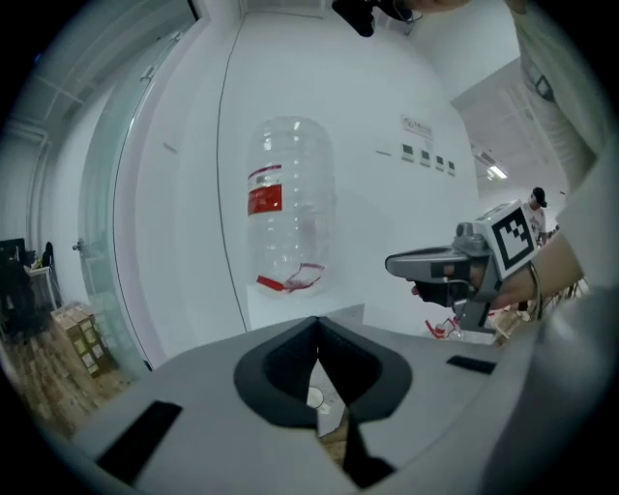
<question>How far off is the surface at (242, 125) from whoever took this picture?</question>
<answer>49.9 centimetres</answer>
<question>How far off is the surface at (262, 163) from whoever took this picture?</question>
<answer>29.3 centimetres</answer>
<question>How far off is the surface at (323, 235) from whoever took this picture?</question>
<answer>35.7 centimetres</answer>
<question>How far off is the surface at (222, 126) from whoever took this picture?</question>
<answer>48.5 centimetres</answer>
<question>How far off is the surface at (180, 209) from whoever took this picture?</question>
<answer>50.7 centimetres</answer>
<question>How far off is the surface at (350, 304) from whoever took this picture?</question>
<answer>36.0 centimetres</answer>
